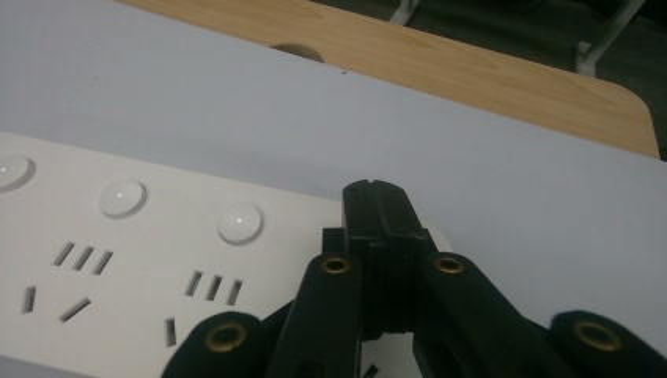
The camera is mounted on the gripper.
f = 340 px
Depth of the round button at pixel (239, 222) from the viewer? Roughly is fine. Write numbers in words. One hundred seven millimetres
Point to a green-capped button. Not in the image
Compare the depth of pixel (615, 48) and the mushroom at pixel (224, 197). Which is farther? Not found
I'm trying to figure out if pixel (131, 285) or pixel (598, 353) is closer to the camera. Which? Pixel (598, 353)
